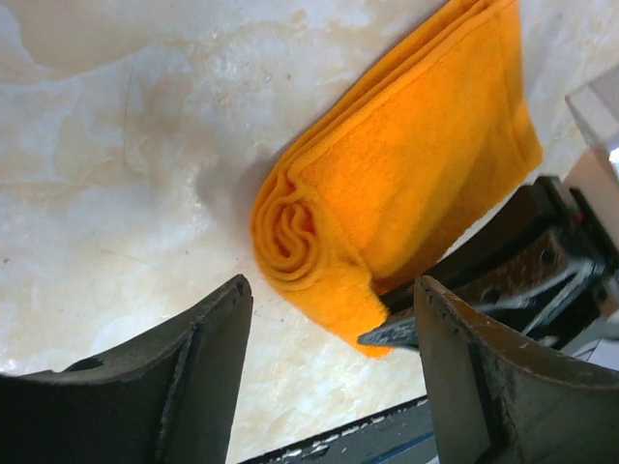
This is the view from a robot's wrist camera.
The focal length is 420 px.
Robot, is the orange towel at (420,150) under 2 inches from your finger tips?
Nope.
